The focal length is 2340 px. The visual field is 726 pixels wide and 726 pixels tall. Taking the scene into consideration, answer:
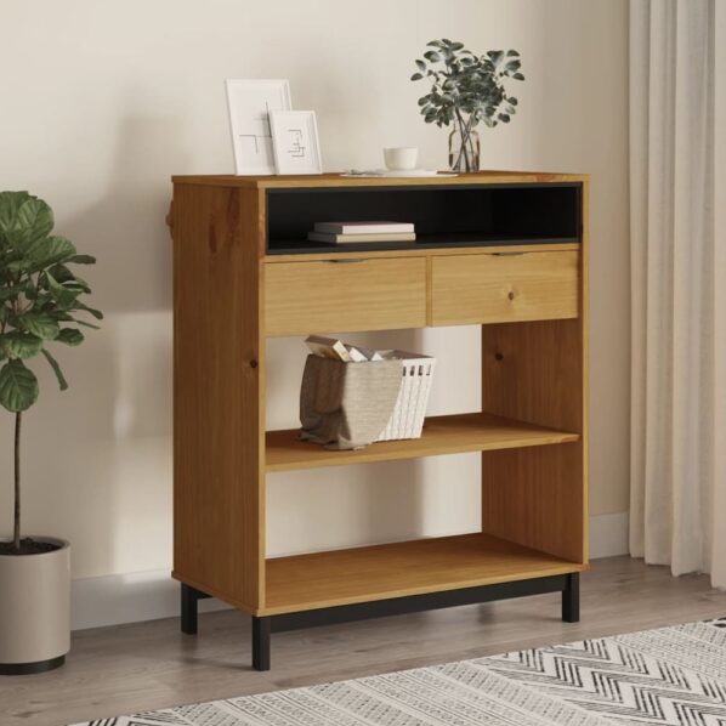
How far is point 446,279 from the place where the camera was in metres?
5.44

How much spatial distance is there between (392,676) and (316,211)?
1279 mm

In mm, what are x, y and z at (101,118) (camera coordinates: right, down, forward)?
(-631, -590, 5644)

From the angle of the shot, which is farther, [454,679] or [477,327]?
[477,327]

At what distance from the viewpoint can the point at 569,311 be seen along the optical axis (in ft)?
18.9

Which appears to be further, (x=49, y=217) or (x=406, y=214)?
(x=406, y=214)

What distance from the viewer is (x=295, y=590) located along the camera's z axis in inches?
216

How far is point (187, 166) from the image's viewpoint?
19.1 ft

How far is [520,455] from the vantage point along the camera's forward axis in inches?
244

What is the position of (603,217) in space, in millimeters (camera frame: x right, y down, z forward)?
(705, -424, 6843)

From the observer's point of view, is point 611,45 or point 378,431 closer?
point 378,431

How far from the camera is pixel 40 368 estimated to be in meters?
5.63

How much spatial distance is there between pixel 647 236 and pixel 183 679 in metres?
2.21

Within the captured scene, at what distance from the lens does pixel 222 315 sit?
210 inches

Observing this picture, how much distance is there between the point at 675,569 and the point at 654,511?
0.27 meters

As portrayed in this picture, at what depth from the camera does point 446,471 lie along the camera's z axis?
21.5 ft

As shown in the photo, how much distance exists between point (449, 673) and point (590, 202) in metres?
2.01

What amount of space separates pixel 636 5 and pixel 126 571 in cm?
221

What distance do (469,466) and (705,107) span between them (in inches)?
47.1

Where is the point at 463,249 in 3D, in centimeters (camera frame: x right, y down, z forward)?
(23, -26, 546)

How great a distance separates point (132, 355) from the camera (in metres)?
5.80
